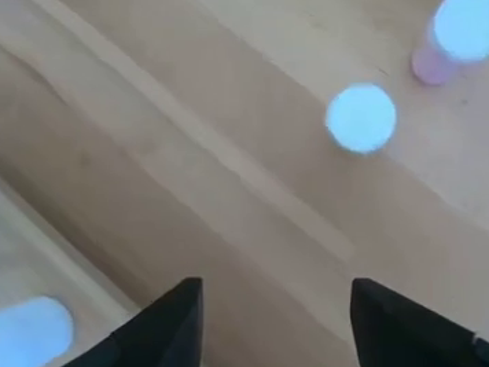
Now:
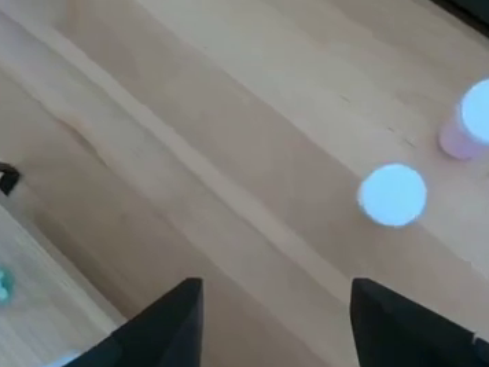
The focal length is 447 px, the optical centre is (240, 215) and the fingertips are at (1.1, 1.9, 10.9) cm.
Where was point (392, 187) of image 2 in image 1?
[361, 110]
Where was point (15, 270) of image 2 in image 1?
out of view
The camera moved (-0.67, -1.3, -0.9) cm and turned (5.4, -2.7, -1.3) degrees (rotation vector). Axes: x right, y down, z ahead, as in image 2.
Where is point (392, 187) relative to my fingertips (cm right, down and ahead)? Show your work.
Same point in image 1: (361, 110)
Lens distortion: small
Corrected for the turn = (361, 110) rotated by (-5.4, 2.7, 1.3) degrees = (384, 155)
Disparity in y = 155 - 187 = -32 px
Pixels from centre = 155 - 215 = -60 px
Depth = (focal length * move down - pixels from centre * move ahead) / disparity = (447 * (-1.3) - (-60) * (-0.9)) / (-32) = (-581.1 - 54) / (-32) = -635.1 / (-32) = 19.8 cm
Right of the camera = (x - centre x) * depth / focal length = (392 - 240) * 19.8 / 447 = 6.7 cm
Down from the camera = (y - centre y) * depth / focal length = (187 - 215) * 19.8 / 447 = -1.2 cm
Offset = (right, down, depth) - fingertips = (6.7, -1.2, 19.8) - (1.1, 1.9, 10.9) = (5.6, -3.1, 8.9) cm
Between the fingers? no
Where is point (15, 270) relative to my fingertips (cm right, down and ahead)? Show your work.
Same point in image 1: out of view, so can't triangulate
Estimated depth ~ 25.4 cm
Right of the camera = (x - centre x) * depth / focal length = (15 - 240) * 25.4 / 447 = -12.8 cm
Down from the camera = (y - centre y) * depth / focal length = (270 - 215) * 25.4 / 447 = 3.1 cm
Offset = (right, down, depth) - fingertips = (-12.8, 3.1, 25.4) - (1.1, 1.9, 10.9) = (-13.9, 1.2, 14.5) cm
Between the fingers? no
